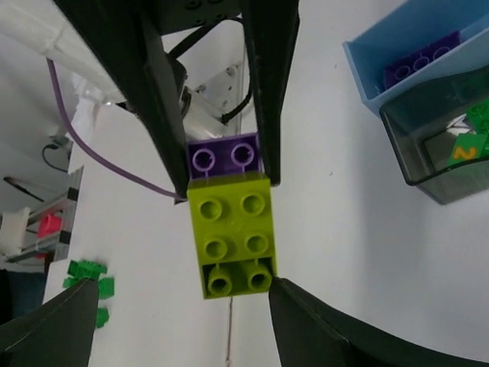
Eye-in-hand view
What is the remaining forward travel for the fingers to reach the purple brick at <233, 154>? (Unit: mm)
Approximately 46mm.
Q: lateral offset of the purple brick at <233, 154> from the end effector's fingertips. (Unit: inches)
It comes to 0.8in right.
